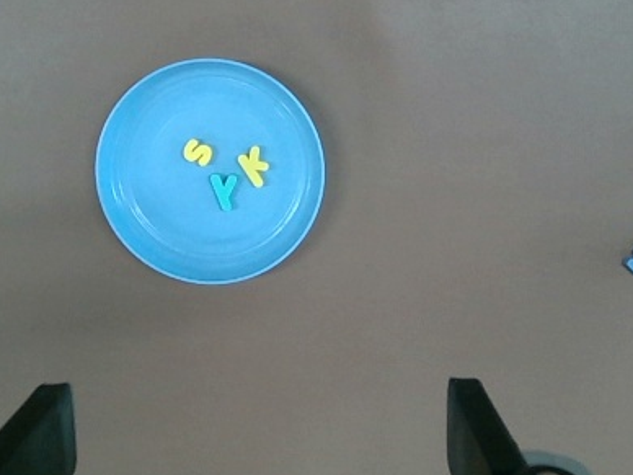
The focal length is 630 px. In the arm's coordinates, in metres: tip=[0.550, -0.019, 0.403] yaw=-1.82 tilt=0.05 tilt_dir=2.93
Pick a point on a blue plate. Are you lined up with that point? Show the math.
Blue plate: at (185, 208)
Spot straight below the gripper: (291, 163)
Gap right in the picture ≈ -0.097 m
Gap up in the picture ≈ -0.038 m
Picture right, in the arm's axes = (cos(yaw), sin(yaw)) = (cos(-1.82), sin(-1.82)) = (-0.247, -0.969)
Picture up, in the arm's axes = (-sin(yaw), cos(yaw)) = (0.969, -0.247)
Move = gap right * picture right + gap up * picture up = -0.097 * (-0.247, -0.969) + (-0.038) * (0.969, -0.247) = (-0.013, 0.103) m
Goal = tip + move = (0.550, -0.019) + (-0.013, 0.103) = (0.537, 0.084) m
Distance to move = sqrt((-0.013)^2 + 0.103^2) = 0.104 m
Lined up (within 0.02 m)? 0.104 >= 0.02, so no
